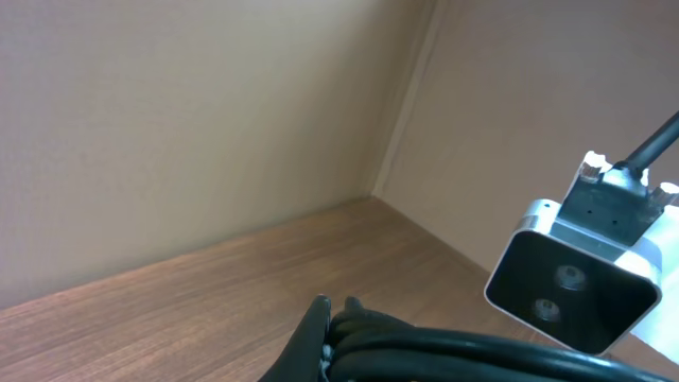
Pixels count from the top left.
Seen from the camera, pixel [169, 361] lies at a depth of 44.8 centimetres.
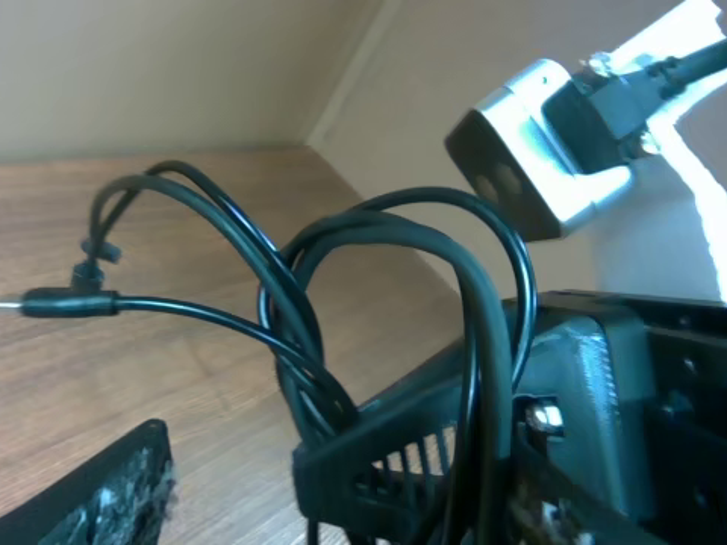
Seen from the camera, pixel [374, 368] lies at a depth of 61.1 centimetres.
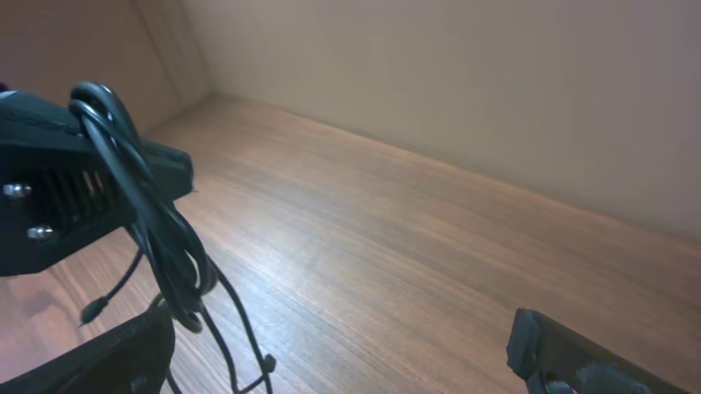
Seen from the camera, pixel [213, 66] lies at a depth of 99.0 centimetres.
